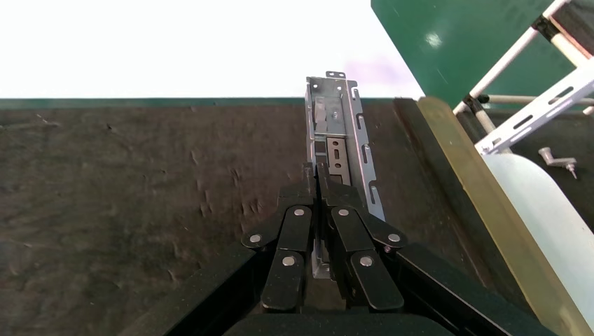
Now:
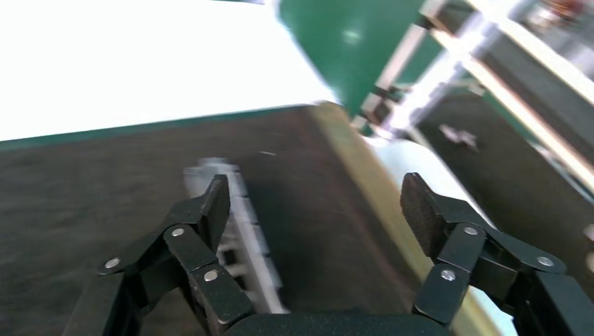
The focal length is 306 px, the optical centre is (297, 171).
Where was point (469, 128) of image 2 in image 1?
[567, 150]
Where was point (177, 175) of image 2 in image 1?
[272, 154]
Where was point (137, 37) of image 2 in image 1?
[236, 16]
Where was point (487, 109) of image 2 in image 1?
[591, 131]
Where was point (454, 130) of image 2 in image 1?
[549, 150]
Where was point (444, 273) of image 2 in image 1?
on the gripper
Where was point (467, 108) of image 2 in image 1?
[569, 128]
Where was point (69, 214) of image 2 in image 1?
[169, 177]
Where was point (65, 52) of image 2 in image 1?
[172, 25]
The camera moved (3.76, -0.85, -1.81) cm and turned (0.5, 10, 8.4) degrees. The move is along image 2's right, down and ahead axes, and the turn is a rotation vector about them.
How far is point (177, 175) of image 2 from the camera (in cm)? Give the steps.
Same point in image 1: (272, 154)
Lens distortion: small
With the camera's turn undone = (272, 154) rotated by (-0.5, -10, -8.4) degrees = (215, 164)
Parallax in x = 215 - 177 = 38 px
Pixels from centre = 215 - 297 = -82 px
Depth = (focal length × move right - pixels from centre × move ahead) / parallax = (306 × 3.76 - (-82) × (-1.81)) / 38 = (1150.56 - 148.42) / 38 = 1002.14 / 38 = 26.4 cm
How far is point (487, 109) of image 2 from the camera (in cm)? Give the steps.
Same point in image 1: (591, 131)
Lens distortion: small
With the camera's turn undone = (591, 131) rotated by (-0.5, -10, -8.4) degrees = (495, 105)
Parallax in x = 495 - 487 = 8 px, too small to triangulate
Depth by eye ≈ 131.9 cm
